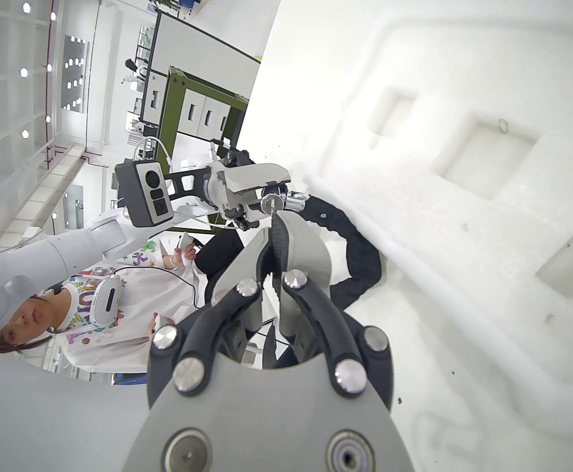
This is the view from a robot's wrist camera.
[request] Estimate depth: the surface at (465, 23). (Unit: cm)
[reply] Depth: 14.6 cm.
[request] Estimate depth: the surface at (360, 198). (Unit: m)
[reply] It's roughly 0.223 m from the lens.
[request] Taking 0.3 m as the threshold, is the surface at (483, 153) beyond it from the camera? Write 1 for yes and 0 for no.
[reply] 0
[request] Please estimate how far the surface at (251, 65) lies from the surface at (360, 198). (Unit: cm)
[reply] 184.5 cm or so.
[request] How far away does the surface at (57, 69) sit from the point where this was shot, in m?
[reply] Somewhere near 4.303 m.
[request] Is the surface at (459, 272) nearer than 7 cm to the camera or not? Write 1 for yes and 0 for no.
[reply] 0
